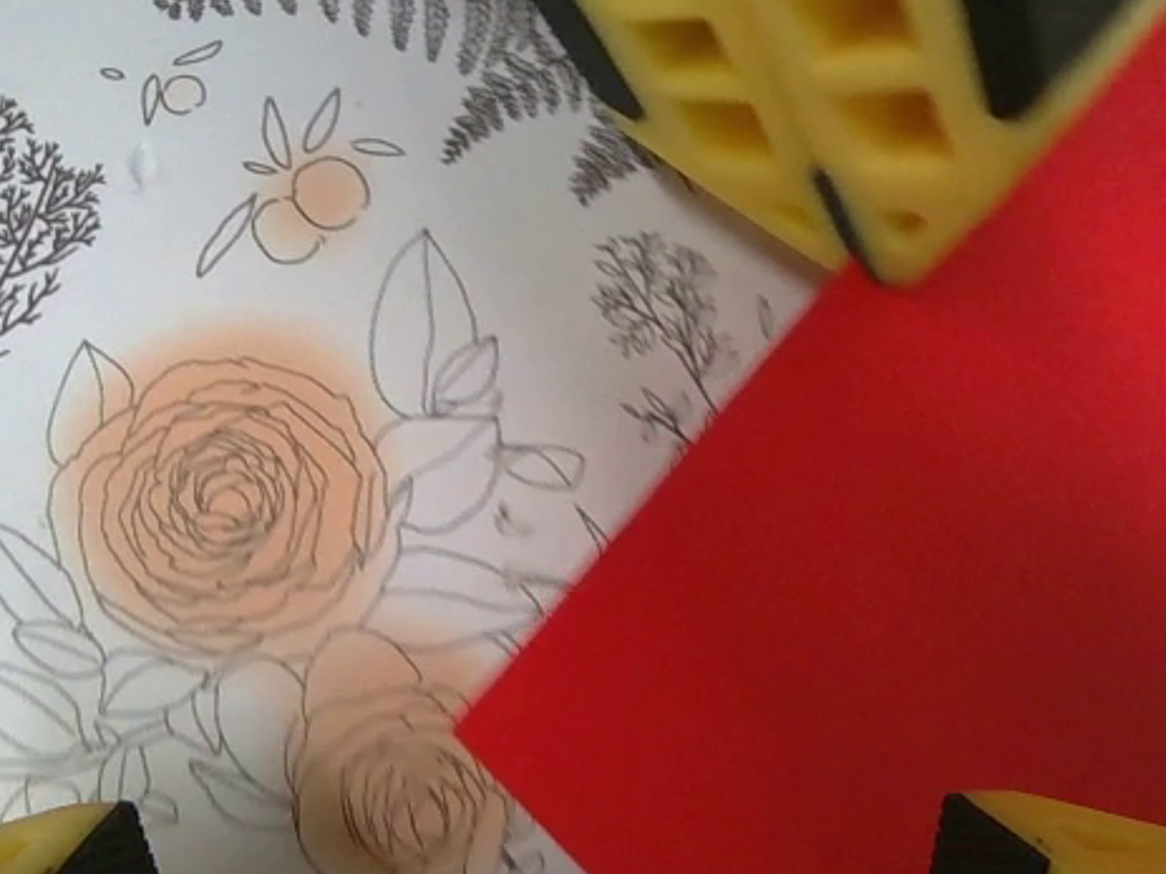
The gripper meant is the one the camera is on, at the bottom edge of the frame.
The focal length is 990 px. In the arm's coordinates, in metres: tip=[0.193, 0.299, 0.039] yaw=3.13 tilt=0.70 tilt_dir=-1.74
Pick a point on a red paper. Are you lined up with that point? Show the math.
Red paper: pixel (998, 535)
Where the gripper would land if lowered straight down: (515, 819)
Offset right in the image ~ 0.066 m
Offset up in the image ~ 0.035 m
Image right, in the arm's axes = (cos(yaw), sin(yaw)) = (cos(3.13), sin(3.13)) = (-1.000, 0.012)
Image up, in the arm's axes = (-sin(yaw), cos(yaw)) = (-0.012, -1.000)
Move = offset right * image right + offset up * image up = 0.066 * (-1.000, 0.012) + 0.035 * (-0.012, -1.000) = (-0.066, -0.034) m
New position = tip + move = (0.193, 0.299) + (-0.066, -0.034) = (0.127, 0.265) m
Length of the move = sqrt((-0.066)**2 + (-0.034)**2) = 0.074 m
Lined up (within 0.02 m)? 0.074 >= 0.02, so no
